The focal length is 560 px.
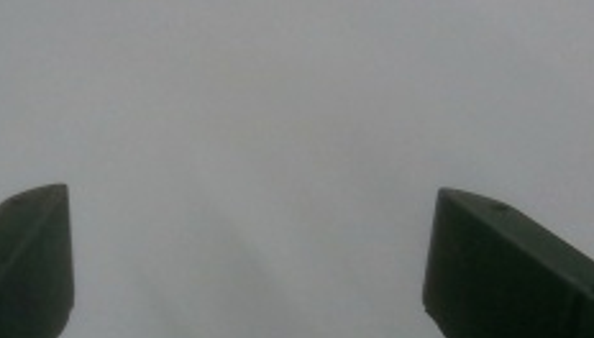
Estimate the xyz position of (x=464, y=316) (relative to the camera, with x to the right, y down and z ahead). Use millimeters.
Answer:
(27, 24, 96)

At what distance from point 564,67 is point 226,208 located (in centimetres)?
17.5

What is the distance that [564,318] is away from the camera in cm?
7.7

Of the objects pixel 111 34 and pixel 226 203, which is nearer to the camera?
pixel 226 203

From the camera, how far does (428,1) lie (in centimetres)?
29.0

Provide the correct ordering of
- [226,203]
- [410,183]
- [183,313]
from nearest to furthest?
[183,313] → [226,203] → [410,183]

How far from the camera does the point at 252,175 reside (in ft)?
0.726

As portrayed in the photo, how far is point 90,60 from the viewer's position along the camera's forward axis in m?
0.234

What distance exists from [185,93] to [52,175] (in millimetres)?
66

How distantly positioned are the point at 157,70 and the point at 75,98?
0.124 ft

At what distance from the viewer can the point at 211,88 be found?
239 millimetres

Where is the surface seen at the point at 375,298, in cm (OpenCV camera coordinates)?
(2.7, 4.7, 20.7)

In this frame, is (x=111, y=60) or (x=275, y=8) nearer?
(x=111, y=60)

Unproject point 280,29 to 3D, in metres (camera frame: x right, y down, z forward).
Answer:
(-0.009, -0.065, 0.264)

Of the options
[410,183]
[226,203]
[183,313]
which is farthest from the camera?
[410,183]

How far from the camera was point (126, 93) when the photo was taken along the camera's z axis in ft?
0.751

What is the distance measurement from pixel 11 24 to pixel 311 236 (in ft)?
0.535

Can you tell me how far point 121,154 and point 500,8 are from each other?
0.200 meters

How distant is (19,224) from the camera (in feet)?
0.260

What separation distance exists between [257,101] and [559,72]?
0.467ft

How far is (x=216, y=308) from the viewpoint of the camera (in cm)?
19.2

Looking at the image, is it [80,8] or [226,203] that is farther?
[80,8]

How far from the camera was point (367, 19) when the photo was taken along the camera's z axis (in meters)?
0.276
